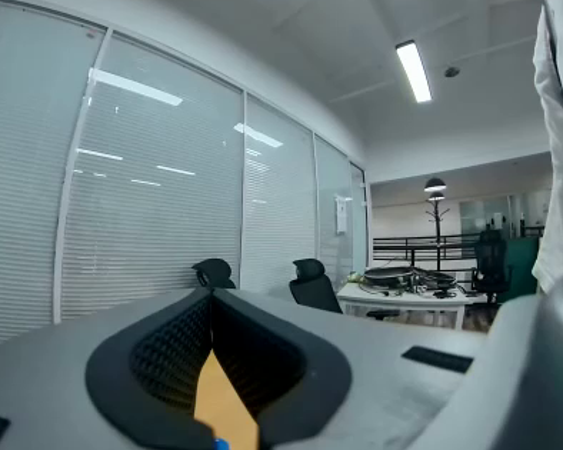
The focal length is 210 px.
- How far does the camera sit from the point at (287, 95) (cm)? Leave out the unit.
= 199.8
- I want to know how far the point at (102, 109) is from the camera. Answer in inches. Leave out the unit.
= 27.3
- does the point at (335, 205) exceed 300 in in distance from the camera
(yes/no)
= no
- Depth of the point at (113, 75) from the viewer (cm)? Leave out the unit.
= 70.5
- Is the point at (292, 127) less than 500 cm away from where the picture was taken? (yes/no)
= yes
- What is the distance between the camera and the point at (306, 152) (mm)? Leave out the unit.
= 2210
